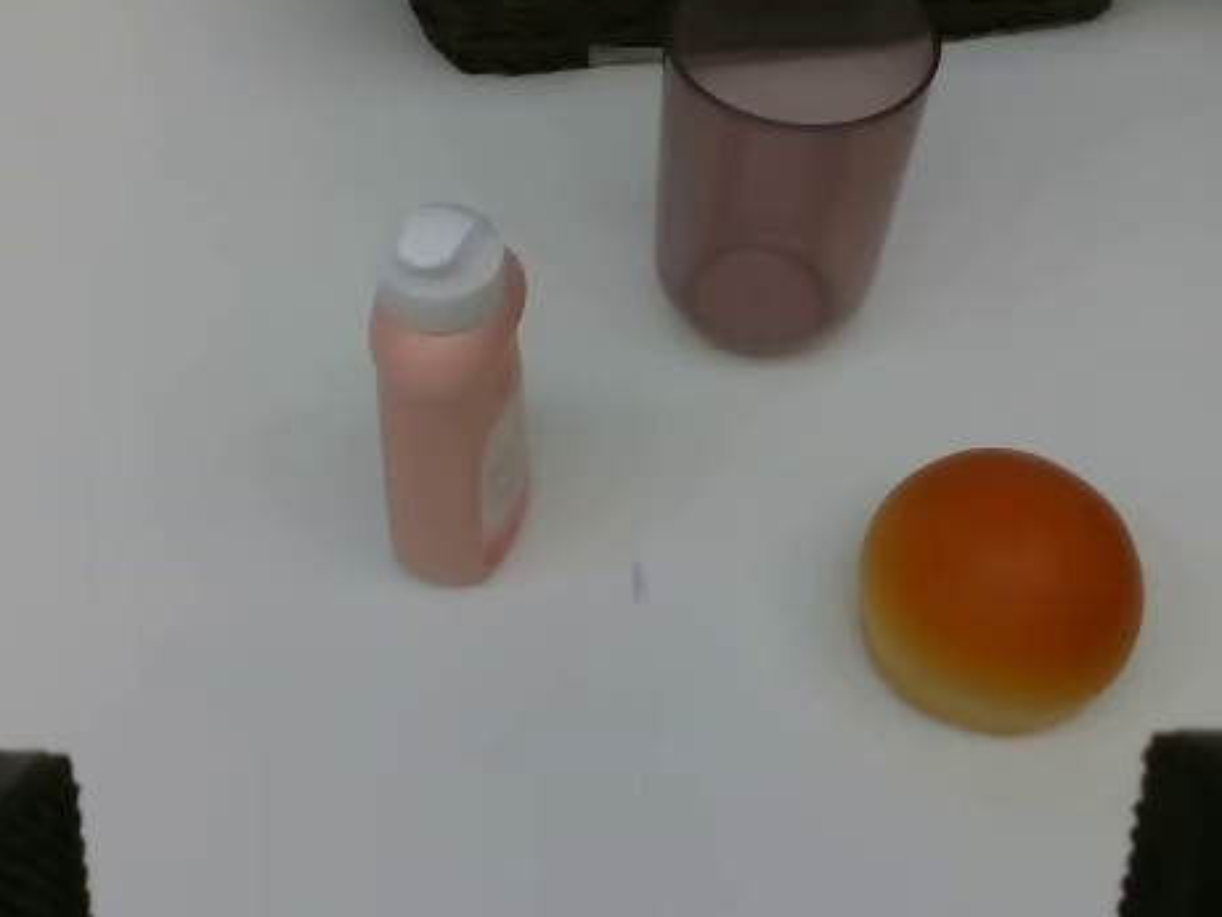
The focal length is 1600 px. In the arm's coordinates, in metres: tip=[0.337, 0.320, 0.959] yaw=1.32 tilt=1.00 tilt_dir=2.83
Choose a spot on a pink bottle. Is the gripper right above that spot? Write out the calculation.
Pink bottle: pixel (454, 406)
Where the gripper would land: below the image
Error right in the image ~ -0.010 m
Error up in the image ~ 0.153 m
Image right, in the arm's axes = (cos(yaw), sin(yaw)) = (cos(1.32), sin(1.32)) = (0.248, 0.969)
Image up, in the arm's axes = (-sin(yaw), cos(yaw)) = (-0.969, 0.248)
Move = error right * image right + error up * image up = -0.010 * (0.248, 0.969) + 0.153 * (-0.969, 0.248) = (-0.151, 0.028) m
Goal = tip + move = (0.337, 0.320) + (-0.151, 0.028) = (0.186, 0.348) m
Distance to move = sqrt((-0.151)**2 + 0.028**2) = 0.154 m
Lined up (within 0.02 m)? 0.154 >= 0.02, so no
